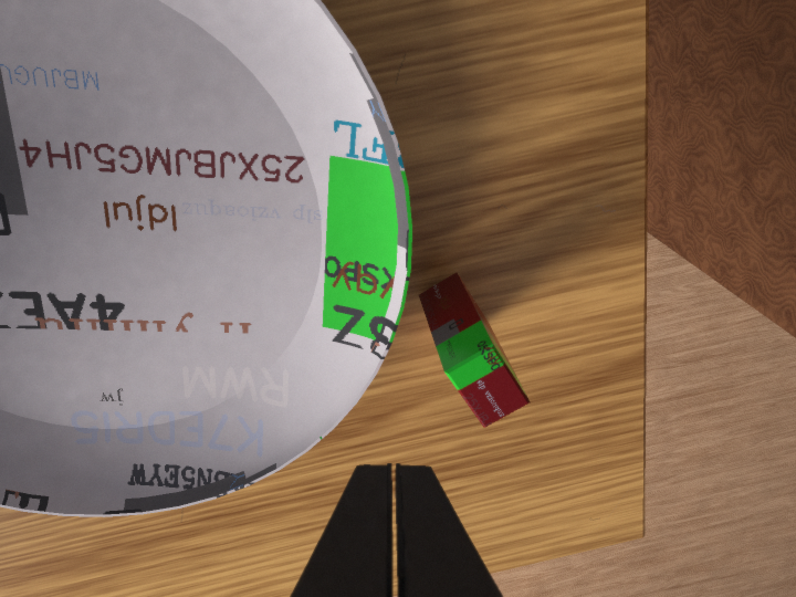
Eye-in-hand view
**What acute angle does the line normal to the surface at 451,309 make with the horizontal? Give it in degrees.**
0

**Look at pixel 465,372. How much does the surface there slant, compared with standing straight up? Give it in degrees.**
90

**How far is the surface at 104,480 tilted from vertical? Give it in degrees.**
61

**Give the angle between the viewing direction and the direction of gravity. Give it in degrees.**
28

